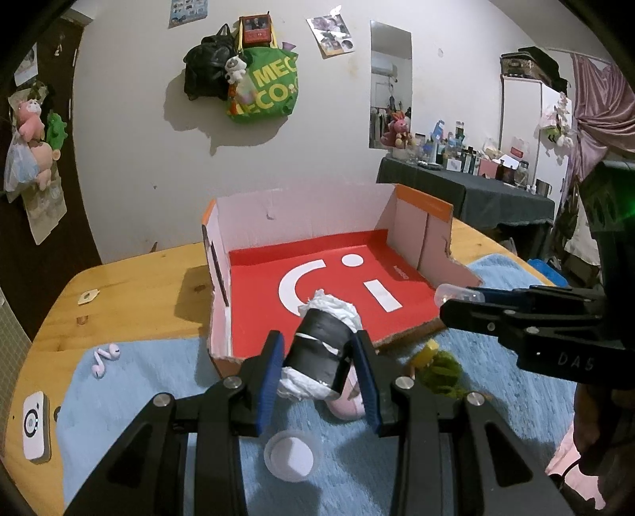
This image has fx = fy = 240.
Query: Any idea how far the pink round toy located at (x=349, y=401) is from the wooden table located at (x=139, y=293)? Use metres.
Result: 0.344 m
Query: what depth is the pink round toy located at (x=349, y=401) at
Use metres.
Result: 0.161 m
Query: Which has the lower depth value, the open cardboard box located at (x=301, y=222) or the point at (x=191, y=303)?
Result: the point at (x=191, y=303)
